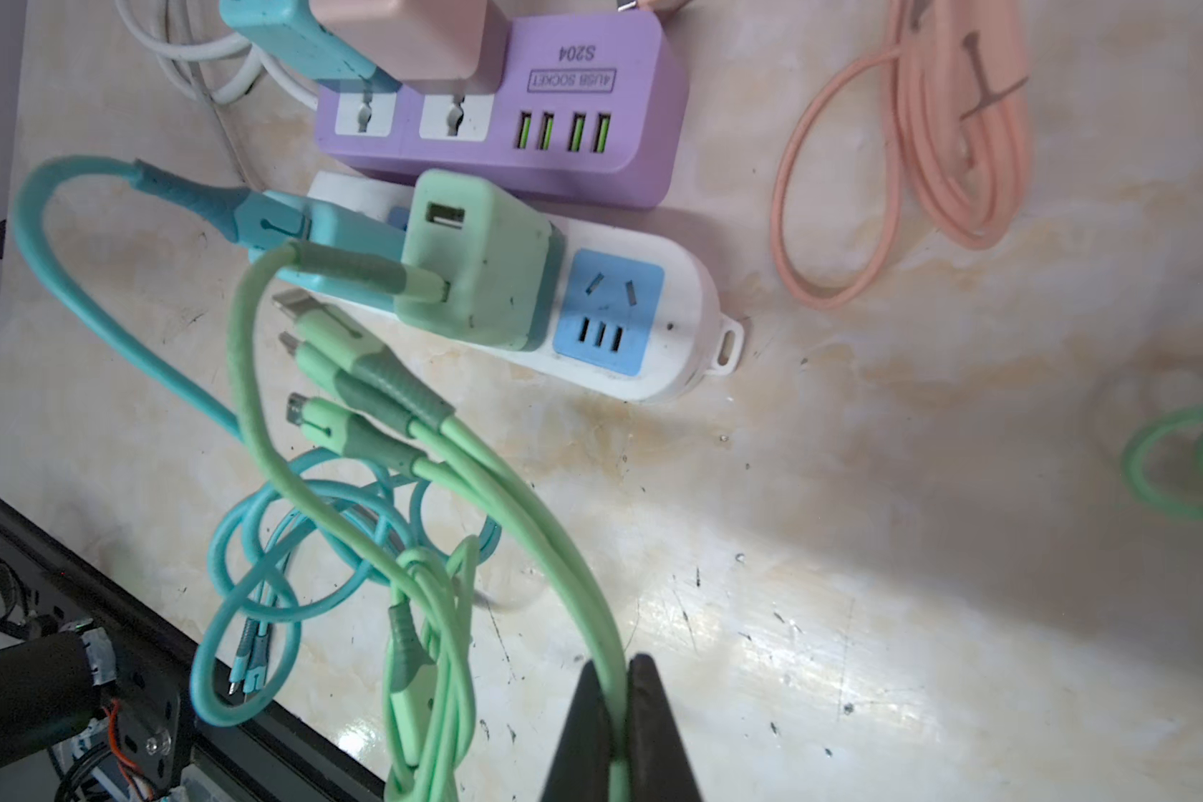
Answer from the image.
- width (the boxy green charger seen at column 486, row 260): 4 cm
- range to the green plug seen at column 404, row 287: 12 cm
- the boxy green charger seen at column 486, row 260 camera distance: 13 cm
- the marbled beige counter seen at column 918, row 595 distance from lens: 15 cm
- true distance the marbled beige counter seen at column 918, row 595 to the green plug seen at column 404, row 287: 17 cm
